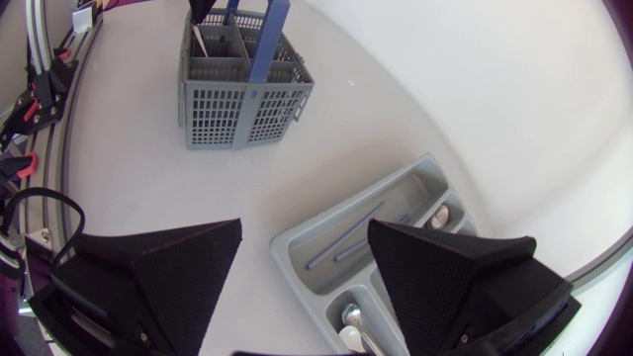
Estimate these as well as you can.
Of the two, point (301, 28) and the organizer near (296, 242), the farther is point (301, 28).
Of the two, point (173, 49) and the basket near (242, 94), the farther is point (173, 49).
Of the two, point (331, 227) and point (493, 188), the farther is point (493, 188).
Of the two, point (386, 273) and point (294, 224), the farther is point (294, 224).
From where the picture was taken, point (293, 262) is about 248 millimeters away.
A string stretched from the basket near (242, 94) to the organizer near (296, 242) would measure 178 millimeters.
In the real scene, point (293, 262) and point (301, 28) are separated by 708 millimeters, point to point.
